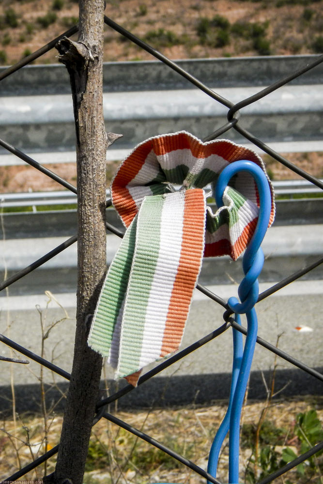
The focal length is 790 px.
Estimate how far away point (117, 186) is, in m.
0.259
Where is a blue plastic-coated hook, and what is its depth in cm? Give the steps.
Pixel: (262, 199)
Edge pixels: (238, 161), (251, 263)
Apparent size = √((251 − 238)² + (263 − 161)²) = 103 px
True size ≈ 3.3 cm
Distance from the camera = focal length × true size / apparent size = 790 × 3.3 / 103 = 25.3 cm
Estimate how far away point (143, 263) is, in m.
0.244
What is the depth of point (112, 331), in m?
0.247
